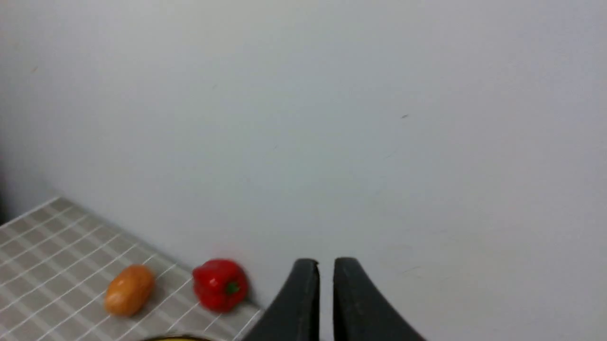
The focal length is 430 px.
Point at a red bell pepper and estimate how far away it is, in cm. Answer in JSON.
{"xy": [220, 278], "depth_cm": 69.0}
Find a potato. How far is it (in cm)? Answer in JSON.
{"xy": [131, 285], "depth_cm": 69.1}
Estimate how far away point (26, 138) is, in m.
0.895
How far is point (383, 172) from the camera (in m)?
0.480
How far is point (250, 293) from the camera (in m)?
0.730
